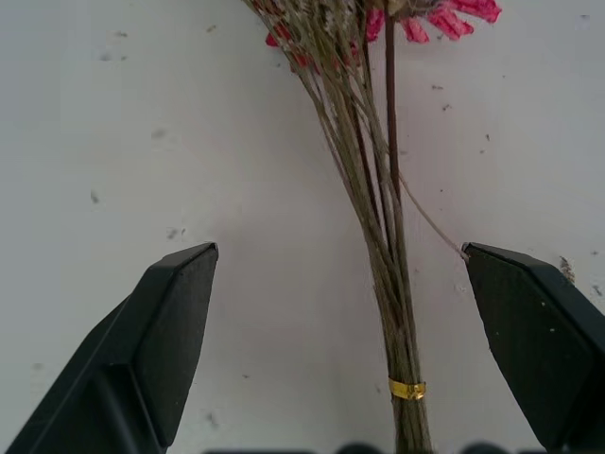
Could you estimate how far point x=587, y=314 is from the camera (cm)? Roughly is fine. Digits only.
7
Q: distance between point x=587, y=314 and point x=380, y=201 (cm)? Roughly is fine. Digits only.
6
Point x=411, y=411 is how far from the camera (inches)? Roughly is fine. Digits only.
4
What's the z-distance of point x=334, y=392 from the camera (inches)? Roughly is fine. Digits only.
4
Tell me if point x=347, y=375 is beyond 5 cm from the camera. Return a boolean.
True
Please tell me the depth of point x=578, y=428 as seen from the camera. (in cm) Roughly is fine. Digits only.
6
